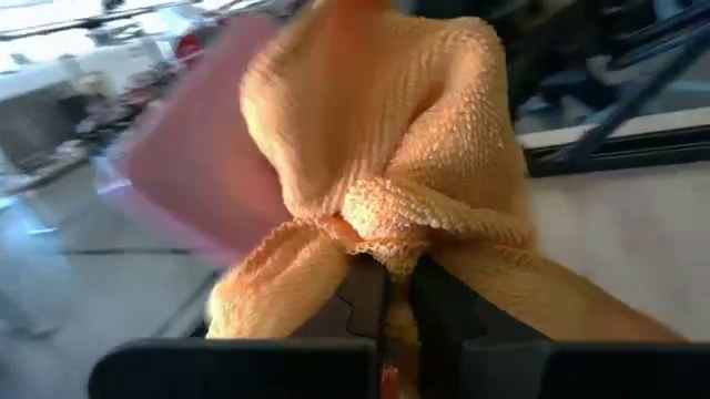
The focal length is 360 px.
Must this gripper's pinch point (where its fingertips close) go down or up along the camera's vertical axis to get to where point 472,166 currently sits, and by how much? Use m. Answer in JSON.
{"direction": "up", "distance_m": 0.029}

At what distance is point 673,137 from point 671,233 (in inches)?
7.94

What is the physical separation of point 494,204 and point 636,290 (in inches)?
14.65

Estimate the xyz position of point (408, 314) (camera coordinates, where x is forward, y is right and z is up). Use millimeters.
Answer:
(85, 12, -27)

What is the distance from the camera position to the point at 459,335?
0.193 ft

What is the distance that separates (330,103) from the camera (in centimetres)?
10.7

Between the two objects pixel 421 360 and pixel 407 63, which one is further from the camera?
pixel 407 63

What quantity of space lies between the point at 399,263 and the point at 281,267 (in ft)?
0.097

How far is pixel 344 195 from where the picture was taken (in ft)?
0.324

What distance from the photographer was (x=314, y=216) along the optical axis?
0.323 ft

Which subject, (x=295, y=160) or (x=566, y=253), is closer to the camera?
(x=295, y=160)

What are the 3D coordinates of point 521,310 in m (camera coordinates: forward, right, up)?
(0.085, 0.039, -0.026)

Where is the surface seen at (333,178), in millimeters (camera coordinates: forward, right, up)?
(103, -7, 7)

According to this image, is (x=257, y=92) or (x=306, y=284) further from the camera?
(x=257, y=92)

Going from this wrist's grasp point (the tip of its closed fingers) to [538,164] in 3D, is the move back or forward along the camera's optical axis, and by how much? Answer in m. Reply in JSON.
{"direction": "forward", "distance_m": 0.476}

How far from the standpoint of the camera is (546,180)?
57.8cm

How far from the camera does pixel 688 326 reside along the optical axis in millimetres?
318

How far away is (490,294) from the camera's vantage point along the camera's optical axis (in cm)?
8.6

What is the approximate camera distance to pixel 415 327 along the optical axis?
0.081m

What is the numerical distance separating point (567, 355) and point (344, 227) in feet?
0.210

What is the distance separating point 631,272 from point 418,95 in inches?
15.99

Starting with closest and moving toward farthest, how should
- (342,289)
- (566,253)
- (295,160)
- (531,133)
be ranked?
(342,289) < (295,160) < (566,253) < (531,133)

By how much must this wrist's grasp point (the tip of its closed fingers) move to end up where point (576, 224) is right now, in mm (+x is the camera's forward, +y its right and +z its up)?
(362, 279, -10)

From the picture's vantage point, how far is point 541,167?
584 millimetres

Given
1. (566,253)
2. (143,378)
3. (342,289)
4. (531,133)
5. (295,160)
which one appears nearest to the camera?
(143,378)

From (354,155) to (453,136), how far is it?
28 millimetres

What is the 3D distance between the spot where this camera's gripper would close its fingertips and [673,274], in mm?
410
